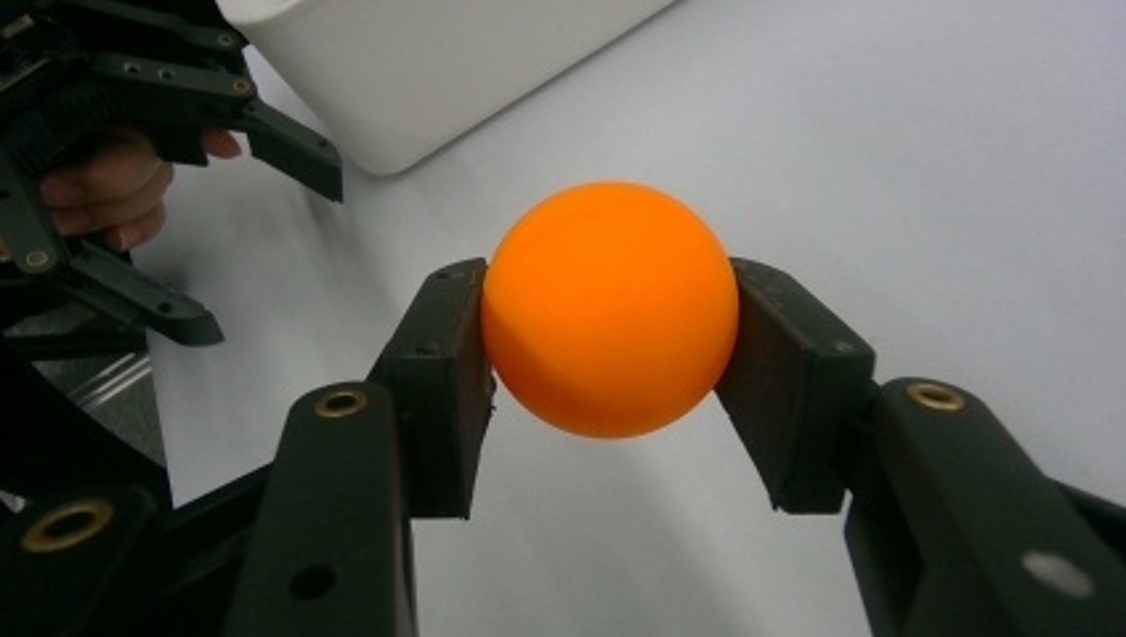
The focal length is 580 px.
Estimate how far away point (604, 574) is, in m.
0.17
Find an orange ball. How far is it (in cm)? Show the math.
Position in the image: (612, 298)
Edges: (482, 310), (736, 310)
Size in the image = 736 - 482 = 254 px
Real size ≈ 4.1 cm
Depth = focal length * real size / size in the image = 580 * 4.1 / 254 = 9.4 cm
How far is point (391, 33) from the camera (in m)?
0.23
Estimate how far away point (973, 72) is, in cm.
23.0
